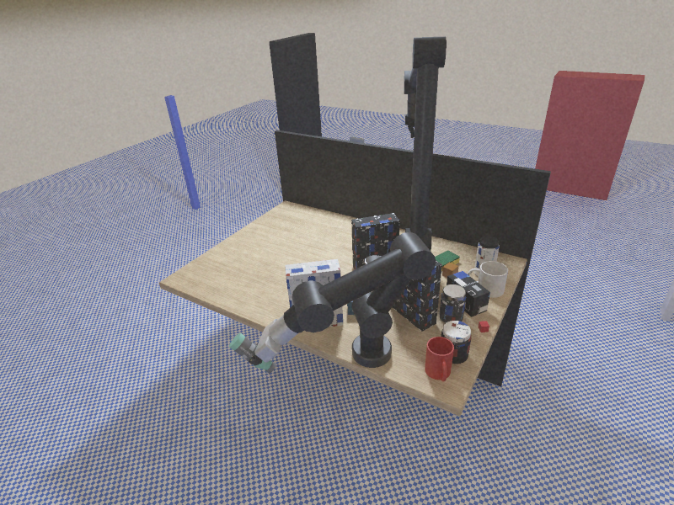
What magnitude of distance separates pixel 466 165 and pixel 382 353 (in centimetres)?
77.1

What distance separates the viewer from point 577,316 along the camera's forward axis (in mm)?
2359

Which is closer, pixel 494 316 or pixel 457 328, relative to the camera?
pixel 457 328

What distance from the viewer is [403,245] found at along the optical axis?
3.555ft

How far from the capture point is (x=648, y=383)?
197.0 cm

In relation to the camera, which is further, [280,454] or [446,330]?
[280,454]

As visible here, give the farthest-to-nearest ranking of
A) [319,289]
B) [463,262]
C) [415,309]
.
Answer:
1. [463,262]
2. [415,309]
3. [319,289]

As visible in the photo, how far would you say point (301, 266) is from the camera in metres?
1.275

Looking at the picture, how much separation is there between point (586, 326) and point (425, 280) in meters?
1.542

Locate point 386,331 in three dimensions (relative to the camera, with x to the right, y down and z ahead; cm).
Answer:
(13.0, 20.8, 115.7)

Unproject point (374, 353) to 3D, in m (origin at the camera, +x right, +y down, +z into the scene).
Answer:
(0.104, 0.278, 1.210)

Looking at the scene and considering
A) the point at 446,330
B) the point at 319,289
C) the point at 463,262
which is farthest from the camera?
the point at 463,262

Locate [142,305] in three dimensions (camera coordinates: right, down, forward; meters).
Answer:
(-1.159, 0.319, 2.611)

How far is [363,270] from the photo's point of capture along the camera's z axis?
3.473ft

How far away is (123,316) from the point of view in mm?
2534

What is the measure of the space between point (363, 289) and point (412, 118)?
2.908 feet

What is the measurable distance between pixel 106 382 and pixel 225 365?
567 millimetres

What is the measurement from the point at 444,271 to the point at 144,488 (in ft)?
4.572

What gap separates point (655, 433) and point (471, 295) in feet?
3.724

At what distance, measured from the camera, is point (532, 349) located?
7.130 feet

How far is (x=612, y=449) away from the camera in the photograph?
1711 mm

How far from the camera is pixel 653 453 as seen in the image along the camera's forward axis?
1.691 m

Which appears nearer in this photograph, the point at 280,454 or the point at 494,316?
the point at 494,316
